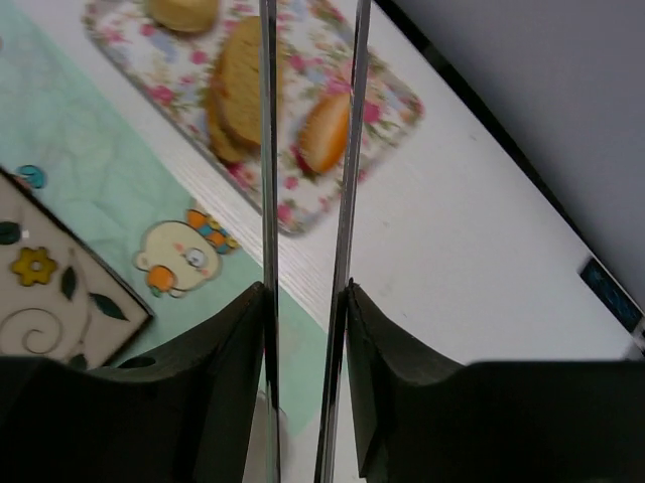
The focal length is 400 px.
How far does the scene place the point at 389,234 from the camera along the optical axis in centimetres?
41.9

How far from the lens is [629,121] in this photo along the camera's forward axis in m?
0.364

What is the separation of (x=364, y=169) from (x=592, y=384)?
39.5 centimetres

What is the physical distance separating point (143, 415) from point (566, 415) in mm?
48

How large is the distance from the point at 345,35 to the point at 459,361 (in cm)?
37.6

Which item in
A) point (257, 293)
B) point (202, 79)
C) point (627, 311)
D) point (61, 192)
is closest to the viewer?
point (257, 293)

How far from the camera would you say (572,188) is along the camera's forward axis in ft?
1.522

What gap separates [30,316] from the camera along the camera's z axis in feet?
1.049

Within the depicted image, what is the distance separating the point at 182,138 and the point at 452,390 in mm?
388

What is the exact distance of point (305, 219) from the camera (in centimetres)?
39.3

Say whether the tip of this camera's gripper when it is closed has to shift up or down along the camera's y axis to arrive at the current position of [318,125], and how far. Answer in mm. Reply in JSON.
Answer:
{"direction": "up", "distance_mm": 129}

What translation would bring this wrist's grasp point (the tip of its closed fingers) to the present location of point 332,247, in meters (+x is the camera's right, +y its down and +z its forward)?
(0.016, -0.017, 0.251)

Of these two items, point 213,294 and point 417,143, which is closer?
point 213,294

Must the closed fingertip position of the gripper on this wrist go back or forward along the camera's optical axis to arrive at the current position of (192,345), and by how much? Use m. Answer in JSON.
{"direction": "back", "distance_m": 0.063}

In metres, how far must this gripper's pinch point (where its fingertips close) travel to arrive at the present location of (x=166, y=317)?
0.248

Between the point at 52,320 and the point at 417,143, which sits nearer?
the point at 52,320

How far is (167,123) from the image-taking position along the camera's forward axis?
37.6 cm

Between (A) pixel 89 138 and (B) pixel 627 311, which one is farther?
(B) pixel 627 311

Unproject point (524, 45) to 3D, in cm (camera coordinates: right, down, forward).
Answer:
(19.8, -19.9, 38.4)

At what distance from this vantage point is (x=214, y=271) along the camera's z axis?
369 millimetres

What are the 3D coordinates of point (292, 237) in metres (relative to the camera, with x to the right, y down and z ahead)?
(-0.030, -0.009, 0.392)

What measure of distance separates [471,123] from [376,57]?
0.445ft

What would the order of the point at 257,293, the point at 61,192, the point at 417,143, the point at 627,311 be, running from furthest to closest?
the point at 627,311 > the point at 417,143 > the point at 61,192 > the point at 257,293

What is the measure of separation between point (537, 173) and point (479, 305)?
0.189 meters

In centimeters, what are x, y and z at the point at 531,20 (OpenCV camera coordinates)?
(19.3, -21.0, 36.1)

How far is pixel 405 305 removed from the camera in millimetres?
413

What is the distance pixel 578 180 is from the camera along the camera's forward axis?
45.0cm
